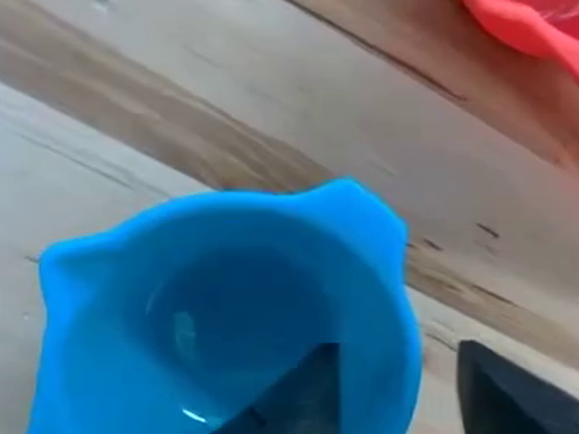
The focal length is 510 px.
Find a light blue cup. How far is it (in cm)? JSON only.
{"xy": [195, 297], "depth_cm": 11.3}
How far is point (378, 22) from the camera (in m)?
0.116
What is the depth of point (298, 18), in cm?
11.3
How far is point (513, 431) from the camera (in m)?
0.077
